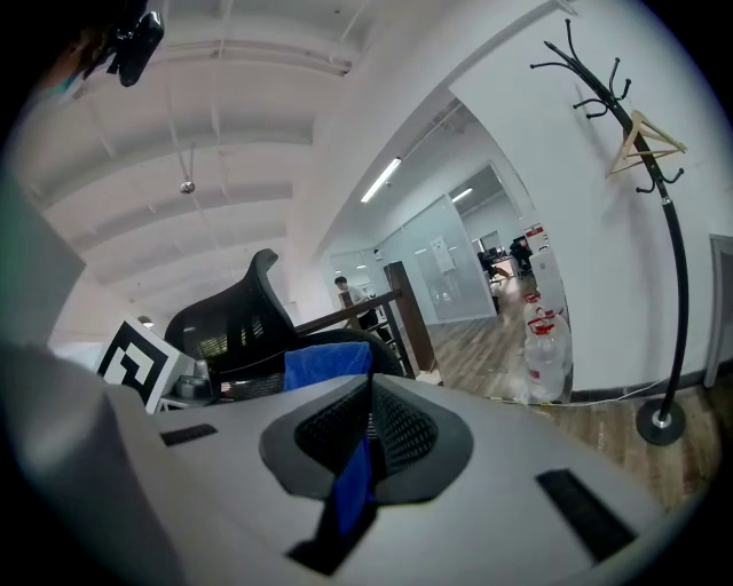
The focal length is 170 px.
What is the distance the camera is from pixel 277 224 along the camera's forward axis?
3.93 metres

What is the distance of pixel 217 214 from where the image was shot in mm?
2600

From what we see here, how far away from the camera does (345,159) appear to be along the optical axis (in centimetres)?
162.8

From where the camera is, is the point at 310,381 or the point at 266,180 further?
the point at 266,180

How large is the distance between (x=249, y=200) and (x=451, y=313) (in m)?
4.71

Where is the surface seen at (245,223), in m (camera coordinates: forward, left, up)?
(3.306, 2.870, 1.572)

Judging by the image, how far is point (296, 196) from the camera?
10.193 ft

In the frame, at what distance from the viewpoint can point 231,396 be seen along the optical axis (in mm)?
216

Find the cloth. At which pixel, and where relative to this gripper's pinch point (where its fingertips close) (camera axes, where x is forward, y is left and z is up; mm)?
(326, 367), offset (48, 35, -19)

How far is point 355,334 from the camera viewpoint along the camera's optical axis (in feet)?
0.63

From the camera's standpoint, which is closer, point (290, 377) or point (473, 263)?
point (290, 377)

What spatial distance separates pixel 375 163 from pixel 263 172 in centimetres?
240.2

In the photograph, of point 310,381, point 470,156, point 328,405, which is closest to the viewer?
point 328,405

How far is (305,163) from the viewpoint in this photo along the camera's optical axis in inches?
96.81

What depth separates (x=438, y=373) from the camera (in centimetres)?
158.8

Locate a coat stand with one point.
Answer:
(677,252)

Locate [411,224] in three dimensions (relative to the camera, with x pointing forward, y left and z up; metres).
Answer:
(3.553, -0.866, 1.461)

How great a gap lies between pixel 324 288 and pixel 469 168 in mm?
3619

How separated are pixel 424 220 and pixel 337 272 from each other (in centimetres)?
228.9
